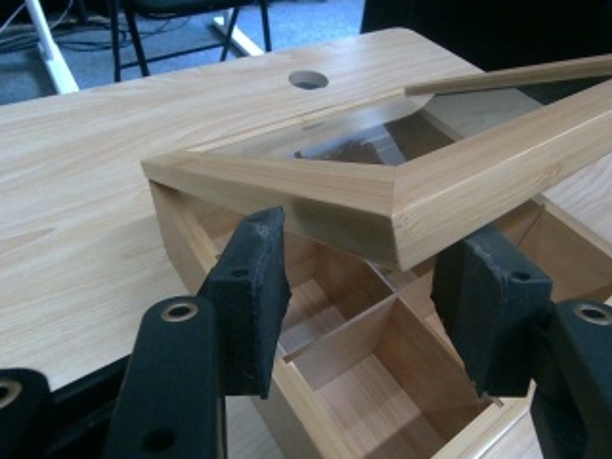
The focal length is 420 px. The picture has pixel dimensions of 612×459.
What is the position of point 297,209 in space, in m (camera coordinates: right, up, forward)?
(-0.002, 0.006, 0.123)

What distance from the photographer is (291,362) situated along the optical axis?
0.189 metres

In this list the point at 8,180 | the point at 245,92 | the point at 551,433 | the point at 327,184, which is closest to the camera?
the point at 551,433

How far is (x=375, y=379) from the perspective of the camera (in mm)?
258

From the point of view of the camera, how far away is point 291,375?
0.185 meters

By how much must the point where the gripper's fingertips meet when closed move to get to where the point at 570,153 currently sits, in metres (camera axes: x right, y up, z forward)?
(0.065, 0.025, 0.010)

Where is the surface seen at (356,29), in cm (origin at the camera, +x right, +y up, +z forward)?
(26.5, 104.1, 214.7)

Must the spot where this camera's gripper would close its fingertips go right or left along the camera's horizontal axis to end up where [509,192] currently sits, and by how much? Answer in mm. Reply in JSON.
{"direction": "right", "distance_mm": 38}

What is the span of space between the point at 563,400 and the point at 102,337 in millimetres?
270

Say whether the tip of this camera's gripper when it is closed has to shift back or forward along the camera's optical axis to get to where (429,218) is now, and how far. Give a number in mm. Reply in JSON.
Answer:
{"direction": "back", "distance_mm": 21}

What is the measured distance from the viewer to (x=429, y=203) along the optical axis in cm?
8.9

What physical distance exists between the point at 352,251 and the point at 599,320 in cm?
5.3

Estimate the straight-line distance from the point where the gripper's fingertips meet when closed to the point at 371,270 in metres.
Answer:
0.123

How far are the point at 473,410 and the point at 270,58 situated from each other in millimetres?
489

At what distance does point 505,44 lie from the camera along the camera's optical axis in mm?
1143

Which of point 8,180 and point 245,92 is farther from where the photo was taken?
point 245,92

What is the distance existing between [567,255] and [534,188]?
199 mm

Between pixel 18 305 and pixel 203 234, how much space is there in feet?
0.484

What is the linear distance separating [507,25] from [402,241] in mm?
1297

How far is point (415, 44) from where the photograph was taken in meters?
0.621

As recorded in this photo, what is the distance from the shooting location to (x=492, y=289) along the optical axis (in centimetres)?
7.4

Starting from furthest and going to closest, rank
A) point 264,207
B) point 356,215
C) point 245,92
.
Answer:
point 245,92, point 264,207, point 356,215

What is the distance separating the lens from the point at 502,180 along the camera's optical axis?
0.327 ft

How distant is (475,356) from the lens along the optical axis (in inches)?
3.18

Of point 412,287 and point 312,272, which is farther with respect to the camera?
point 312,272

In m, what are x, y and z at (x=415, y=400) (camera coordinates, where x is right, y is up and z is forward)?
(0.066, -0.103, 0.246)

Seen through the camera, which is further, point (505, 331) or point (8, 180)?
point (8, 180)
